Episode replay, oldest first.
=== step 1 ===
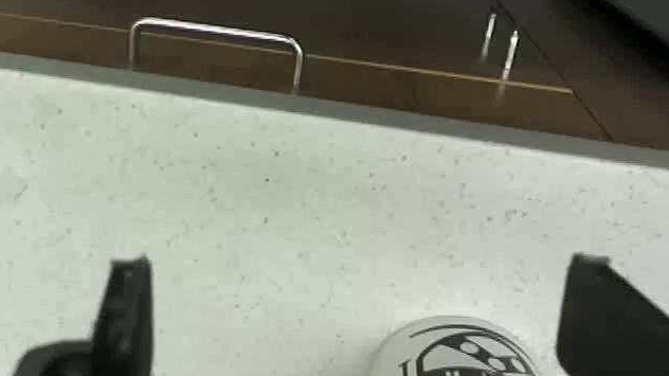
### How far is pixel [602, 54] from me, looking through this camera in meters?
0.657 m

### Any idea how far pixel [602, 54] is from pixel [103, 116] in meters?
0.439 m

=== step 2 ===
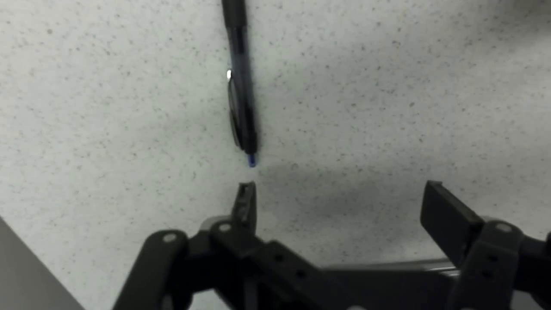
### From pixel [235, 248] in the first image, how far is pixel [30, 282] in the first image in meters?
0.118 m

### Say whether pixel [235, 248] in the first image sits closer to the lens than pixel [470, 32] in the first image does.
yes

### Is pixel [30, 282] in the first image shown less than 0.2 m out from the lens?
no

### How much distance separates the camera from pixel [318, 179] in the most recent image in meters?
0.209 m

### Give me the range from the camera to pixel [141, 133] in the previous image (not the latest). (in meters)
0.365 m

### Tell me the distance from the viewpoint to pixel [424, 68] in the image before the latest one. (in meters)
0.552 m

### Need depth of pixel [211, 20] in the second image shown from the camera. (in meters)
0.168 m

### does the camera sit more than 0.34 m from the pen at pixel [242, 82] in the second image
no

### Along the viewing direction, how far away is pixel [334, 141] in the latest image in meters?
0.198 m

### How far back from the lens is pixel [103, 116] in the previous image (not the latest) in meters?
0.363 m

